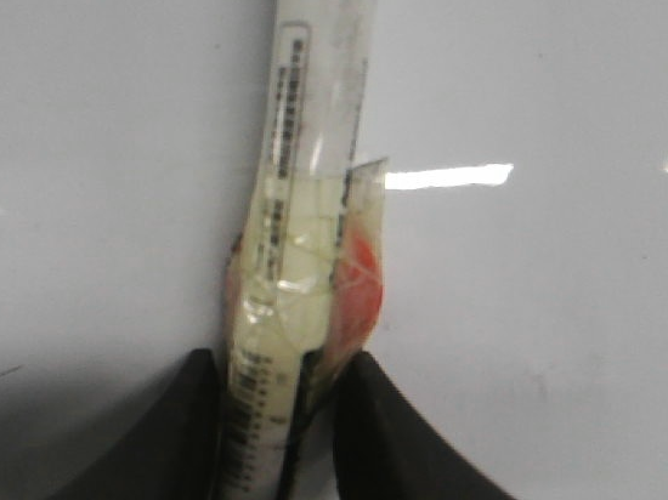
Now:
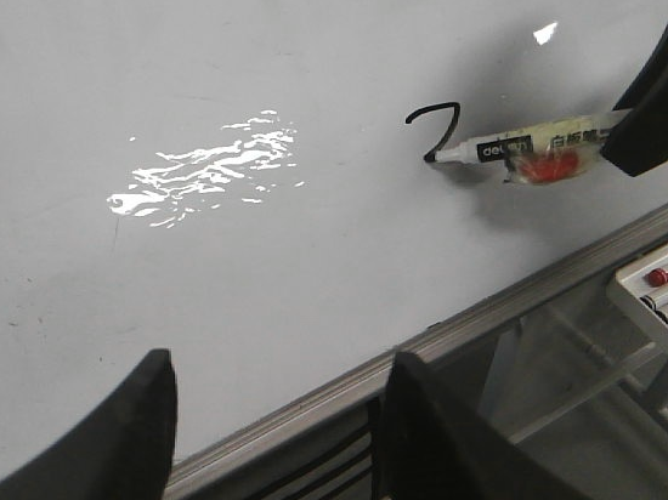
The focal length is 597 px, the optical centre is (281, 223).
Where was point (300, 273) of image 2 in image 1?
out of view
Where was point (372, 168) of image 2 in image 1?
out of view
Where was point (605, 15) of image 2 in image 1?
out of view
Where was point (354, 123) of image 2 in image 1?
out of view
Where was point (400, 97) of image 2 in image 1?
out of view
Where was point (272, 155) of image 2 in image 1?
out of view
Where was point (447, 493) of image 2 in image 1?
on the gripper
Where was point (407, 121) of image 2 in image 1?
out of view
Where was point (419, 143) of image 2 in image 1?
out of view
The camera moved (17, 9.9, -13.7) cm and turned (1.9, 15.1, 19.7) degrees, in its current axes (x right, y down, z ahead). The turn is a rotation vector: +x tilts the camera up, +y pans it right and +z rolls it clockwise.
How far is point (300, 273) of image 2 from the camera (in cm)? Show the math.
Match in image 1: out of view, so can't triangulate
Depth: about 32.6 cm
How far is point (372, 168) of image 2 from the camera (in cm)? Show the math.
Match in image 1: out of view, so can't triangulate
Depth: about 33.4 cm
